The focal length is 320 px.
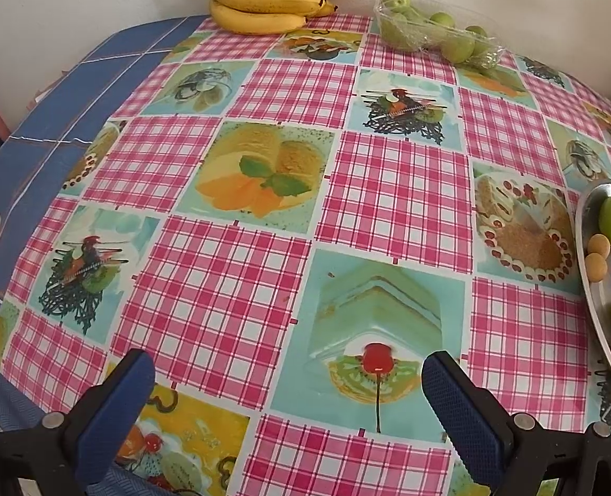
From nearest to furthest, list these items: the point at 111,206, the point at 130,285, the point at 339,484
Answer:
the point at 339,484, the point at 130,285, the point at 111,206

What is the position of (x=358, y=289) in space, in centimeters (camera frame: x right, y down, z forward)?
(3.6, 2.8, 21.3)

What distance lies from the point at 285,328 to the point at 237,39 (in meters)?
0.429

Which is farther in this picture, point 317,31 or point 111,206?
point 317,31

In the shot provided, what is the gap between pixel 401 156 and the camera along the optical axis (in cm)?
26.9

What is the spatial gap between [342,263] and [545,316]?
167mm

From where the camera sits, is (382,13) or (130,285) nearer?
(130,285)

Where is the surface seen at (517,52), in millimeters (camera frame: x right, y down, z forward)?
(365, -331, 384)

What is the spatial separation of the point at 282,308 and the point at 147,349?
99mm

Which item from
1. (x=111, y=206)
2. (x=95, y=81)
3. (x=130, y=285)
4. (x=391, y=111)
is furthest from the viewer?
(x=95, y=81)

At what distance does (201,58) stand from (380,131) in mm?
280

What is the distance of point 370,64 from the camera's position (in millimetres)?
342

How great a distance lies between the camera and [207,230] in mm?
242

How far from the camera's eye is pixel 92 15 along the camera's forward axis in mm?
477

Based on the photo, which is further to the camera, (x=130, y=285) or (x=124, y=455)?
(x=130, y=285)

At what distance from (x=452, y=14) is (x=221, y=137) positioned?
0.410 metres

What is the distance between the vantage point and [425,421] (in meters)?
0.168

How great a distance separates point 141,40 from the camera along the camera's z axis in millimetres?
458

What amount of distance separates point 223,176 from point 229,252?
0.253 ft

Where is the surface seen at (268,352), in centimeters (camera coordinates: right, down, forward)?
(-2.3, 6.6, 19.5)

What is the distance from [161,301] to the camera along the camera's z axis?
0.213m

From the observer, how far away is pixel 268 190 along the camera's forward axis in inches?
10.13

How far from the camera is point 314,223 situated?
24.0cm
